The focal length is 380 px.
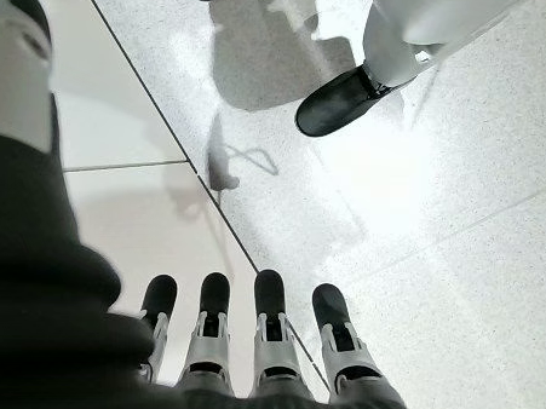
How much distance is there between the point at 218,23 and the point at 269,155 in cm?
22.0

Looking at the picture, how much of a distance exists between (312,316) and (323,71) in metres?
0.392

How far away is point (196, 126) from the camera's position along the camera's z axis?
2.028ft

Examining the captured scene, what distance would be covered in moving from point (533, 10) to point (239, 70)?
41.2cm

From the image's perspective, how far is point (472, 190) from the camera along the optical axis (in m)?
0.613

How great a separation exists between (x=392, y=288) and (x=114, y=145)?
0.478 meters

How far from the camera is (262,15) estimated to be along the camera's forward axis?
59.9 centimetres

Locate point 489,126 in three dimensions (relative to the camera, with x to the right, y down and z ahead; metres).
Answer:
(0.308, -0.112, 0.604)

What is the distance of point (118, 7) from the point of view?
23.65 inches

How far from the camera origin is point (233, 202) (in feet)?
2.067

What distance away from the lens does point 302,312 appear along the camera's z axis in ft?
2.110

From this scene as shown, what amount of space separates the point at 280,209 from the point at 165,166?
0.776 feet

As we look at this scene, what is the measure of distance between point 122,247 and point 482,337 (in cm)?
58.2

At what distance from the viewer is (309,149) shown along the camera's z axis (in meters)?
0.615

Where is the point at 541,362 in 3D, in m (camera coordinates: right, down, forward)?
(0.396, 0.238, 0.630)

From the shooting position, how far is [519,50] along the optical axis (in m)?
0.595

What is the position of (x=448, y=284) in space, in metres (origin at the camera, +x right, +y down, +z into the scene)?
(0.265, 0.125, 0.626)

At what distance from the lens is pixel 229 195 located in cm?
62.9
